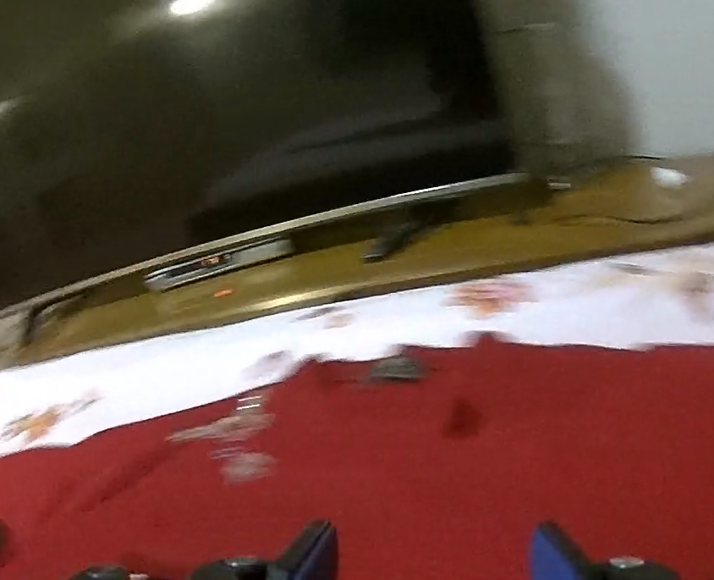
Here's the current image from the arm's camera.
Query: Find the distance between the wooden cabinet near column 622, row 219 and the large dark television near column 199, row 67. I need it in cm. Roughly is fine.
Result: 68
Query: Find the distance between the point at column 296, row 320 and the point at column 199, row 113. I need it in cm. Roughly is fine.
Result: 57
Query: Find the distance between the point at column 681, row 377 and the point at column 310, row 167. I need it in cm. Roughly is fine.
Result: 77
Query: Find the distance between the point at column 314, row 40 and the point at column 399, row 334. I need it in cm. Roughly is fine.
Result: 59
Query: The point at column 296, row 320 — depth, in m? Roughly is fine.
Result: 0.56
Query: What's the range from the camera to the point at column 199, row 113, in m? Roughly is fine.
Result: 0.98
